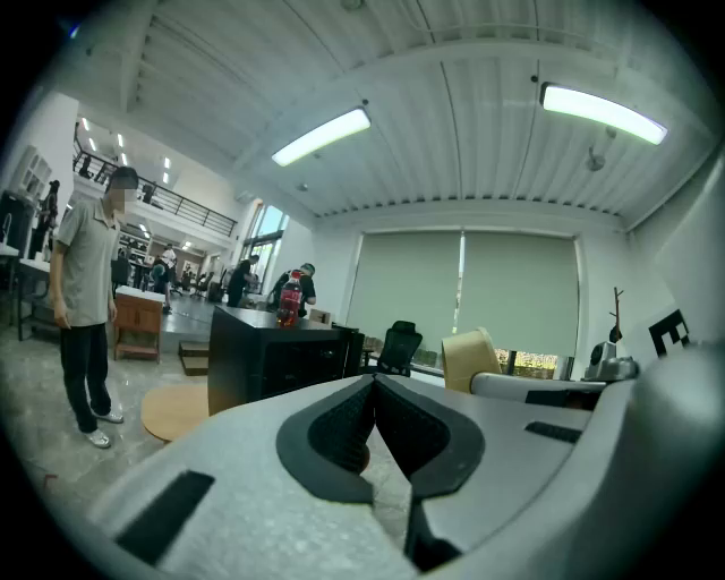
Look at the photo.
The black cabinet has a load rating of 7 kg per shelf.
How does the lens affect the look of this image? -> It is a fisheye view with curved lines and dark, rounded corners.
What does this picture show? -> A wide fisheye view from a gripper shows a bright, open workspace with several people, desks and cabinets, chairs, and large windows with blinds.
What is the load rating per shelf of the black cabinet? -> 7 kg
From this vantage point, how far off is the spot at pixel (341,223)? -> 317 cm.
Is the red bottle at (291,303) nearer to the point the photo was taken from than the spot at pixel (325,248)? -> Yes.
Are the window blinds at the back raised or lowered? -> Mostly lowered
